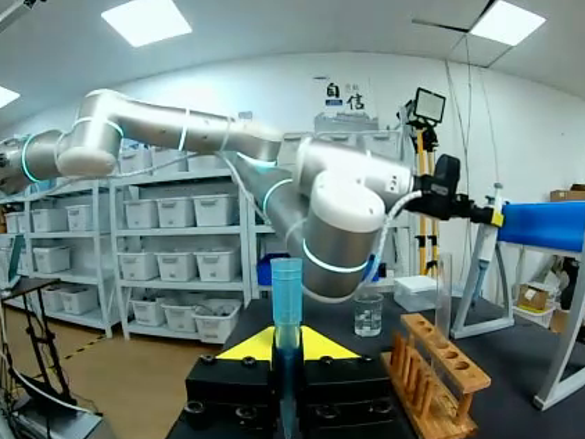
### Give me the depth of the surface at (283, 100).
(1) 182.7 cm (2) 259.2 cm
(2) 259.2 cm

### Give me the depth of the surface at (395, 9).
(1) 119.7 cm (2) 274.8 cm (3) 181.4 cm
(3) 181.4 cm

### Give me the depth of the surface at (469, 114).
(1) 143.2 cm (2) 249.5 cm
(2) 249.5 cm

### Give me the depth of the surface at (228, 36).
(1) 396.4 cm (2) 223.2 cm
(2) 223.2 cm

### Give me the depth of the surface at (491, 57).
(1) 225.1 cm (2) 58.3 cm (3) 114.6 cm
(1) 225.1 cm

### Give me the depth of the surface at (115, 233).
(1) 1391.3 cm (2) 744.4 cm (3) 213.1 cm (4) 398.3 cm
(3) 213.1 cm

